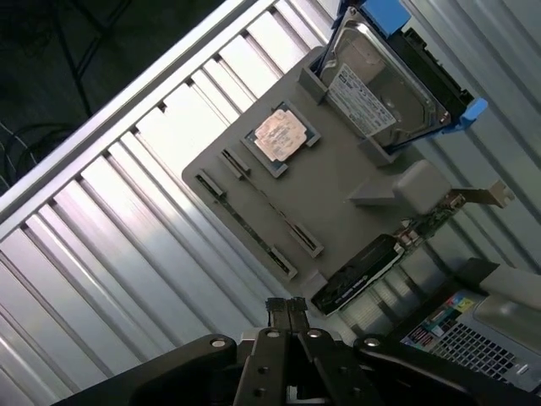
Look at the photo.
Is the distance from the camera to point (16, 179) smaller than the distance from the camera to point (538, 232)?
Nope.
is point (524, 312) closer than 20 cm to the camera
Nope.
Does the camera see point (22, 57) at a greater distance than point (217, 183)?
Yep.
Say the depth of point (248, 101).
~35.9 cm.
